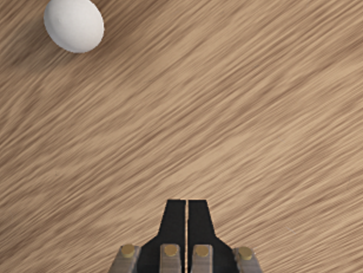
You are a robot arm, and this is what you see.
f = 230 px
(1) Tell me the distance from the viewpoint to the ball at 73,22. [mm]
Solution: 152 millimetres
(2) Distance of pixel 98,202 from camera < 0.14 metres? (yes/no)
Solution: No
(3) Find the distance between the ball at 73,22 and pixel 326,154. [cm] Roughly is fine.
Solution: 23 centimetres
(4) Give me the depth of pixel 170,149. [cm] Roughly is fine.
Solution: 22 centimetres
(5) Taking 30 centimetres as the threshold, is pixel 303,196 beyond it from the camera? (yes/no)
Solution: No
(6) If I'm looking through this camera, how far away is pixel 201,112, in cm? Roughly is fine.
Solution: 21 centimetres
